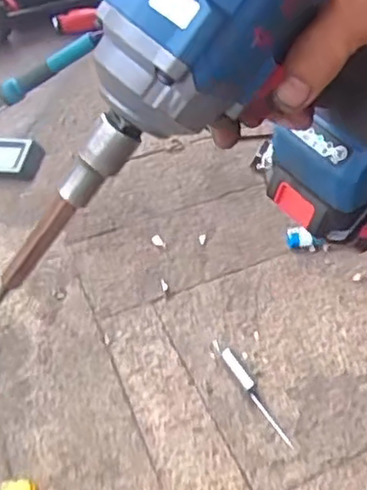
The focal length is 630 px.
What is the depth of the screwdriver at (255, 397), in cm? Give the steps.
Edges: (220, 347), (293, 448)
Actual span across the line of sight: about 10.3 cm
Span in the image = sqrt((293 - 220)^2 + (448 - 347)^2) = 125 px
Depth = focal length * actual span / span in the image = 630 * 10.3 / 125 = 51.9 cm
